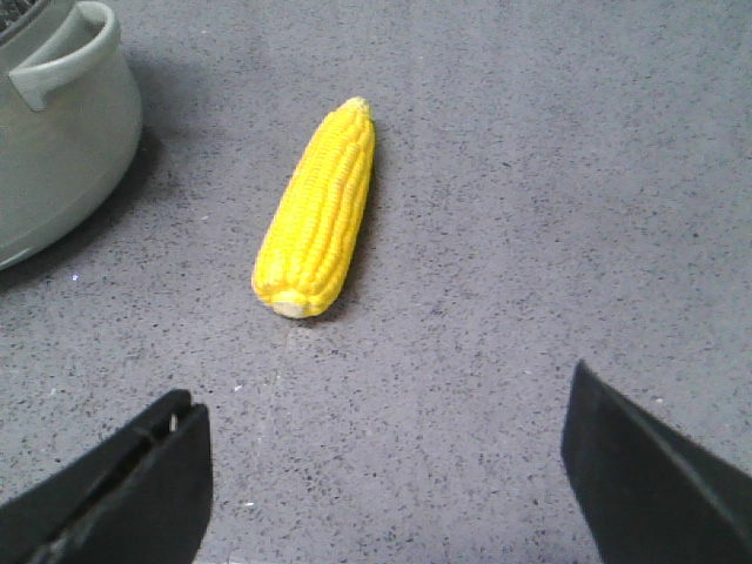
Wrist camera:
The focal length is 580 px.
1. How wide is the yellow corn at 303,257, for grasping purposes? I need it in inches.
Approximately 1.9 in.
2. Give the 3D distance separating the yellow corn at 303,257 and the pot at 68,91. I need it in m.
My estimate is 0.165 m.
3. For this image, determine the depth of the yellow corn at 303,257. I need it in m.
Looks like 0.312 m.
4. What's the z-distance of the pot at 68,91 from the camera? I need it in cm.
Maybe 33.0 cm.
